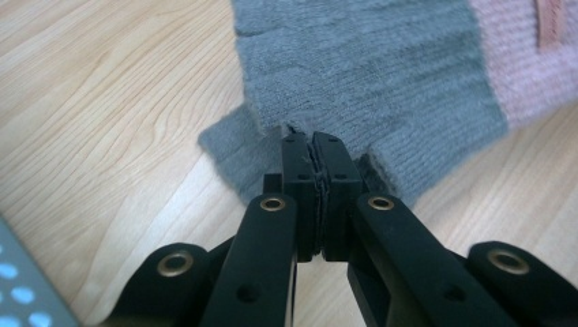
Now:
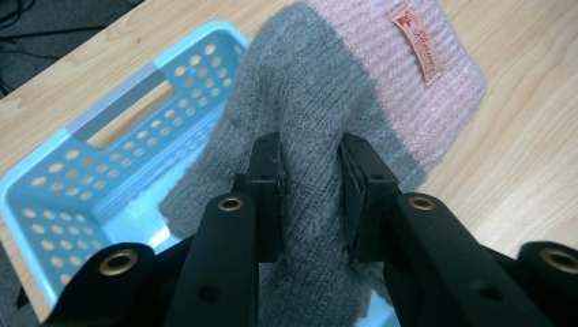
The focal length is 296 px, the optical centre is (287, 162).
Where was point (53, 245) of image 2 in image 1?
out of view
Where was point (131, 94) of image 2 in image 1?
out of view
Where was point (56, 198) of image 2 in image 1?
out of view
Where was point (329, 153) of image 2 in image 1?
moved
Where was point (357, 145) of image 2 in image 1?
on the gripper
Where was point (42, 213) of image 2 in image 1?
out of view
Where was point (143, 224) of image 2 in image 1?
out of view
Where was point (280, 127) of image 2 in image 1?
moved
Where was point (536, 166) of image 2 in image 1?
hidden
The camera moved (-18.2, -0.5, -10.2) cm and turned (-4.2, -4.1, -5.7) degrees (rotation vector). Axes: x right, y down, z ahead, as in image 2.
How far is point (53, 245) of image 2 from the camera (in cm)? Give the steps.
Same point in image 1: out of view, so can't triangulate
Depth: about 20.6 cm
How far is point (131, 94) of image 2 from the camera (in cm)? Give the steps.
Same point in image 1: out of view, so can't triangulate
Depth: about 22.1 cm
